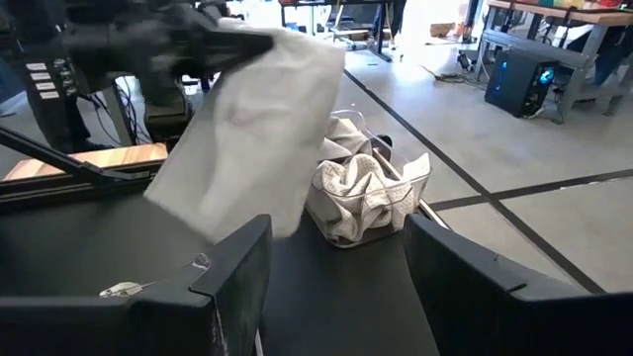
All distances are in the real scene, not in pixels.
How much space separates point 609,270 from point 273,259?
5.757ft

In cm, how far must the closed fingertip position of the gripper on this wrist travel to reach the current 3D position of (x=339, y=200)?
33.0

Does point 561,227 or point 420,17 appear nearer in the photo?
point 561,227

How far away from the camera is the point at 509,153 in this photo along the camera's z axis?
2327 millimetres

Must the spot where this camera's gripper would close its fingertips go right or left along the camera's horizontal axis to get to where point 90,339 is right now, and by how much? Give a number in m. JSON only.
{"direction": "left", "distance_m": 0.034}

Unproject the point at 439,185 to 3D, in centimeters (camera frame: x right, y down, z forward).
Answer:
(78.7, 6.7, 201.3)

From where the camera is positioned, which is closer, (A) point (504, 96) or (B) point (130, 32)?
(B) point (130, 32)

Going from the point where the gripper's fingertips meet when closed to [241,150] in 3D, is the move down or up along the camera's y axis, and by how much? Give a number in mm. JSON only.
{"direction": "up", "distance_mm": 40}

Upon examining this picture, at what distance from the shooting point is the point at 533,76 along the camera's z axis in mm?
2653

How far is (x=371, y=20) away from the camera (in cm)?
439.4

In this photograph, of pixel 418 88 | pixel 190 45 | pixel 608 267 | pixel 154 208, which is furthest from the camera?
pixel 418 88

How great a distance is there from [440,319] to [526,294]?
0.030 metres

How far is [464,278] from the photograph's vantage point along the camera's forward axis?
7.3cm

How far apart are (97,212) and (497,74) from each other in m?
3.404

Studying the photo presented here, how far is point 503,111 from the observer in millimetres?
2978

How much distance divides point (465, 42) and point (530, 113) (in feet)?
7.951

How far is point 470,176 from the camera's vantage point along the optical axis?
82.38 inches

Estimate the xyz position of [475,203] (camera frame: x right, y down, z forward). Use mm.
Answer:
(936, 166, 1858)

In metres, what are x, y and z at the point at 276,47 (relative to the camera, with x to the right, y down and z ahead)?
(-0.036, -0.120, 0.304)

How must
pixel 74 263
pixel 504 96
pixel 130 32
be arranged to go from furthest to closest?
pixel 504 96 > pixel 74 263 > pixel 130 32

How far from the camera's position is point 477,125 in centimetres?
272.9

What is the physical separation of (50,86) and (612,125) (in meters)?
3.919

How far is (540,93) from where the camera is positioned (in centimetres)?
275.8

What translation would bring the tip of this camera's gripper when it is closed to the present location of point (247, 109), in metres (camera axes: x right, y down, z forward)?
(-0.071, -0.078, 0.183)

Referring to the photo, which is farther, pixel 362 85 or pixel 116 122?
pixel 362 85

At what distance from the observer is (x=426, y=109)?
3031 mm

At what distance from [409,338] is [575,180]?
7.540ft
